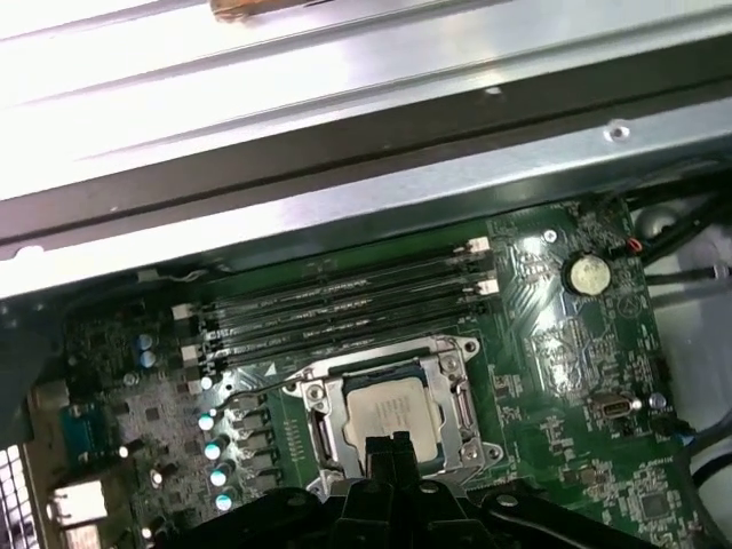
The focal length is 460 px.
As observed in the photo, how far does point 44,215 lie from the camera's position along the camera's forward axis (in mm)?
86

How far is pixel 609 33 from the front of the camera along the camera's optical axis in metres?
0.26

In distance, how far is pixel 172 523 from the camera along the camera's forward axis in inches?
9.15

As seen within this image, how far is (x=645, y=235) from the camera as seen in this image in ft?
0.81

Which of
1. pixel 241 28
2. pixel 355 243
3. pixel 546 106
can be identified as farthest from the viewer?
pixel 241 28

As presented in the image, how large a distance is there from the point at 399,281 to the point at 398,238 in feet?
0.07

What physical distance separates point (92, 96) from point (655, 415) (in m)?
0.36

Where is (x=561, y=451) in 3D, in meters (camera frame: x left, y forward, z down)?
(-0.101, 0.231, 0.088)

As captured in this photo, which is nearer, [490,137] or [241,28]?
[490,137]

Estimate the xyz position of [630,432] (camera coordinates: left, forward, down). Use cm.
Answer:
(-13.3, 22.4, 7.7)

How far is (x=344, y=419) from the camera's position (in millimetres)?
226

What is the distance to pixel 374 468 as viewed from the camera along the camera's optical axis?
134 millimetres

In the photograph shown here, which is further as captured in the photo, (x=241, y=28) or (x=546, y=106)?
(x=241, y=28)

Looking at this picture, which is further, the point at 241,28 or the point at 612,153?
the point at 241,28

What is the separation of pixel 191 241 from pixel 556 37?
264mm

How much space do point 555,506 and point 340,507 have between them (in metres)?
0.05

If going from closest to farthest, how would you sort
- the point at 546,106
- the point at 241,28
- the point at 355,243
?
the point at 546,106 → the point at 355,243 → the point at 241,28

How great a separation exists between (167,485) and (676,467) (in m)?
0.26

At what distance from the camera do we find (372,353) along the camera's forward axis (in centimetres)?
23.1

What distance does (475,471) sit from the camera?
0.23 meters

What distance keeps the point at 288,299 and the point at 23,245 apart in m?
0.15

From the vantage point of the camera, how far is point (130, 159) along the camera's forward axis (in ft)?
0.87

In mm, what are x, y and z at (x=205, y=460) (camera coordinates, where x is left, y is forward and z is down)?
(82, 234, 94)
